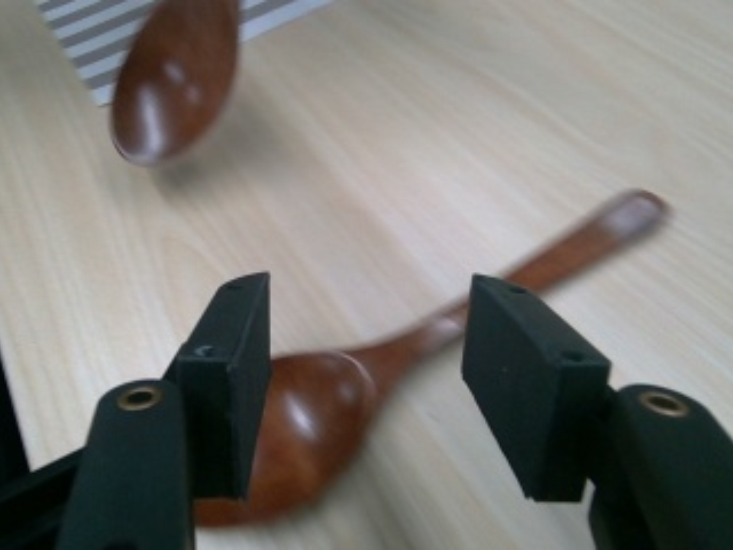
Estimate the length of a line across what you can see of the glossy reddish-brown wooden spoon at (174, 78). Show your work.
Physical size: about 4.2 cm
Endpoints: (124, 64), (227, 94)
Apparent size = sqrt((227 - 124)^2 + (94 - 64)^2) = 107 px
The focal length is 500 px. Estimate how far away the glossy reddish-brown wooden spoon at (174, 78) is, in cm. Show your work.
Depth = focal length * physical size / apparent size = 500 * 4.2 / 107 = 19.6 cm
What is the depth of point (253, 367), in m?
0.084
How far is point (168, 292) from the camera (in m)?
0.177
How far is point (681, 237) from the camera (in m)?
0.168
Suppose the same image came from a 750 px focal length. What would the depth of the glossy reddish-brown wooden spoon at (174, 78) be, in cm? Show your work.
Depth = focal length * physical size / apparent size = 750 * 4.2 / 107 = 29.4 cm
